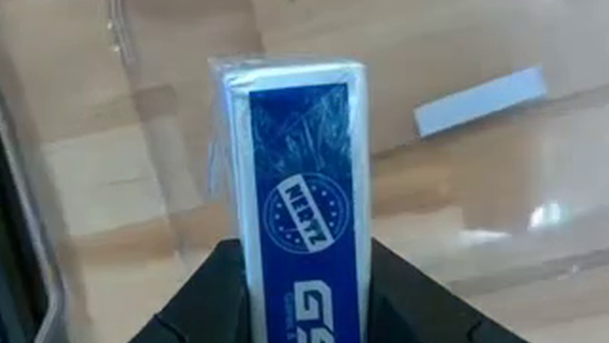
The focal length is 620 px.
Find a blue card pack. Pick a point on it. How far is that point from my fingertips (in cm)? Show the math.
Where the fingertips would meet: pixel (300, 264), depth ≈ 11.0 cm
Blue card pack: pixel (299, 265), depth ≈ 8.4 cm
Ahead = object depth − fingertip depth = 8.4 − 11.0 = -2.6 cm
Right of the fingertips ≈ -0.2 cm
Down from the fingertips ≈ -0.4 cm
Straight-line distance = √(ahead² + right² + down²) = √((-2.6)² + (-0.2)² + (-0.4)²) = 2.6 cm
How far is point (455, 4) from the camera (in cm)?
19.2
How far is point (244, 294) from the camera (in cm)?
8.2
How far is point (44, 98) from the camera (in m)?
0.221
